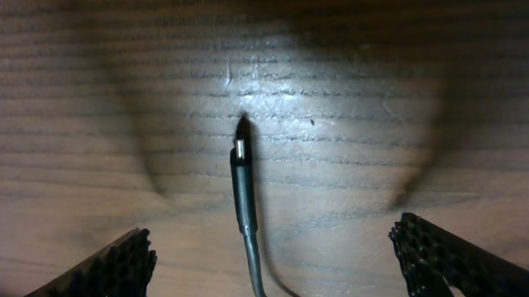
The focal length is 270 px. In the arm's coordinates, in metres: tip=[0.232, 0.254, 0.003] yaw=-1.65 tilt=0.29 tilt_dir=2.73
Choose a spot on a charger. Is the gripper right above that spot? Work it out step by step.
Charger: pixel (244, 198)
Where the gripper would land: (265, 209)
Gap right in the image ≈ -0.005 m
Gap up in the image ≈ 0.023 m
Image right, in the arm's axes = (cos(yaw), sin(yaw)) = (cos(-1.65), sin(-1.65)) = (-0.079, -0.997)
Image up, in the arm's axes = (-sin(yaw), cos(yaw)) = (0.997, -0.079)
Move = gap right · image right + gap up · image up = -0.005 · (-0.079, -0.997) + 0.023 · (0.997, -0.079) = (0.023, 0.003) m
New position = tip + move = (0.232, 0.254) + (0.023, 0.003) = (0.255, 0.257) m
Length of the move = √(0.023² + 0.003²) = 0.023 m
Lined up (within 0.02 m)? 0.023 ≥ 0.02, so no
